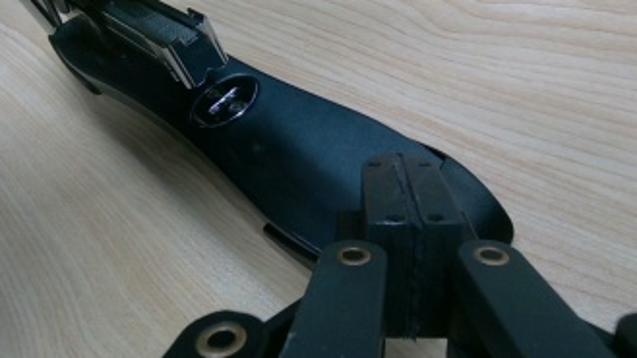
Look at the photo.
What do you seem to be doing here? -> I seem to be reaching with my gripper towards the object on the table.
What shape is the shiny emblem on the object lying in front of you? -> Oval
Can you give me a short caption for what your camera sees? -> A robot gripper hovers by a long black object with metal parts on a pale wood-grain surface.
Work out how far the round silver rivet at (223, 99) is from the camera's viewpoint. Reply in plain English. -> Maybe 155 mm.
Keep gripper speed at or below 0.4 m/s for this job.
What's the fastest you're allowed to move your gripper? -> I may move my gripper at up to 0.4 m/s.
